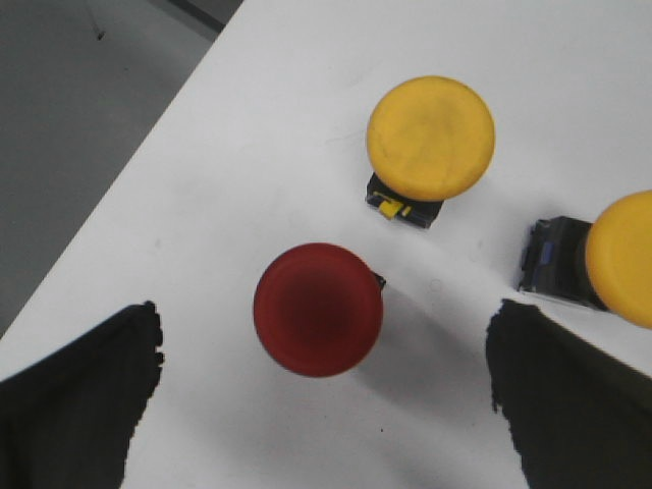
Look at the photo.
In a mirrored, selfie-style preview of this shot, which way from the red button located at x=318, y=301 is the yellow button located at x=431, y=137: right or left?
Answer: Left.
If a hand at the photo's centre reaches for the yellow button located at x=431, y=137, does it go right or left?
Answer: Right.
